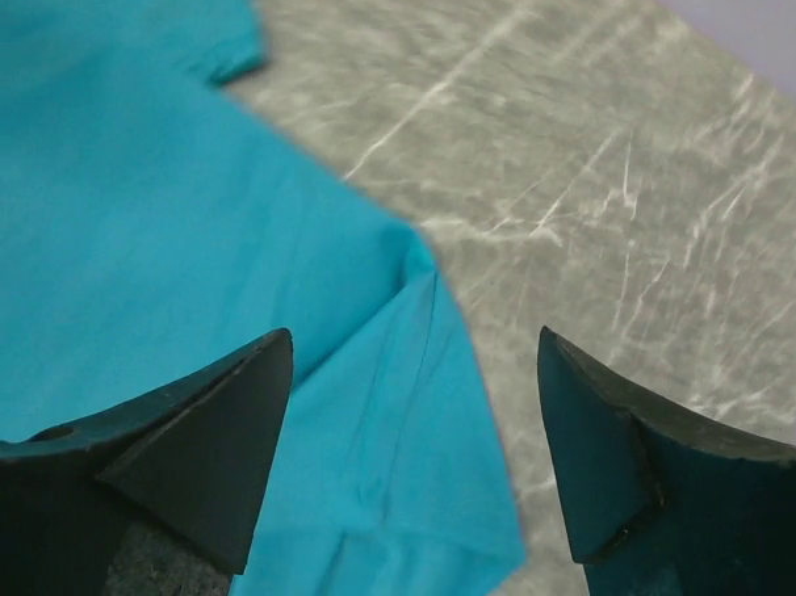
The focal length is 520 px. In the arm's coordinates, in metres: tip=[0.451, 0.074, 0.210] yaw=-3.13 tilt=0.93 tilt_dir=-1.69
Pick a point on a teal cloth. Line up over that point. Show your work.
Teal cloth: pixel (171, 231)
Going straight down, the gripper lands at: (376, 318)
Error right in the picture ≈ -0.127 m
Error up in the picture ≈ 0.054 m
Picture right, in the arm's axes = (cos(yaw), sin(yaw)) = (cos(-3.13), sin(-3.13)) = (-1.000, -0.012)
Picture up, in the arm's axes = (-sin(yaw), cos(yaw)) = (0.012, -1.000)
Move = error right * picture right + error up * picture up = -0.127 * (-1.000, -0.012) + 0.054 * (0.012, -1.000) = (0.128, -0.052) m
Goal = tip + move = (0.451, 0.074) + (0.128, -0.052) = (0.579, 0.022) m
Distance to move = sqrt(0.128^2 + (-0.052)^2) = 0.138 m
Lined up to begin with (within 0.02 m)? 0.138 >= 0.02, so no
